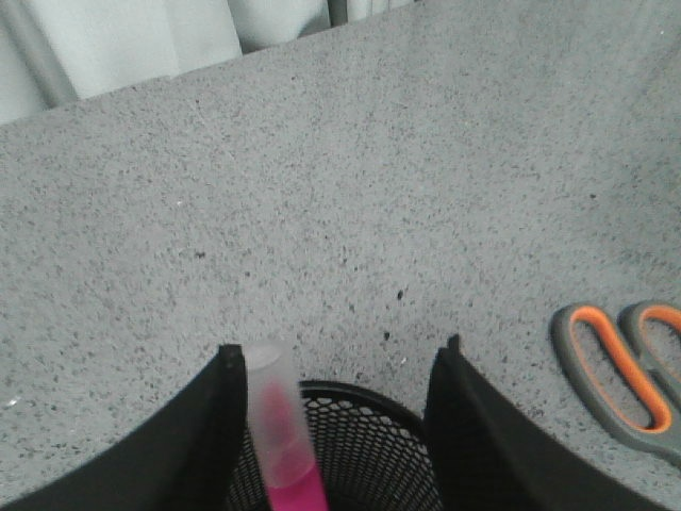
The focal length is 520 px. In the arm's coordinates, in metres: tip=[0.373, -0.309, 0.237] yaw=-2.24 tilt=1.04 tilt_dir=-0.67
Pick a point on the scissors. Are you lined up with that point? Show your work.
Scissors: at (649, 375)
Spot straight below the gripper: (332, 452)
Error right in the picture ≈ 0.152 m
Error up in the picture ≈ 0.061 m
Picture right, in the arm's axes = (cos(yaw), sin(yaw)) = (cos(-2.24), sin(-2.24)) = (-0.620, -0.784)
Picture up, in the arm's axes = (-sin(yaw), cos(yaw)) = (0.784, -0.620)
Move = error right × picture right + error up × picture up = 0.152 × (-0.620, -0.784) + 0.061 × (0.784, -0.620) = (-0.046, -0.157) m
Goal = tip + move = (0.373, -0.309) + (-0.046, -0.157) = (0.327, -0.466) m
Distance to move = √((-0.046)² + (-0.157)²) = 0.164 m
Lined up (within 0.02 m)? 0.164 ≥ 0.02, so no
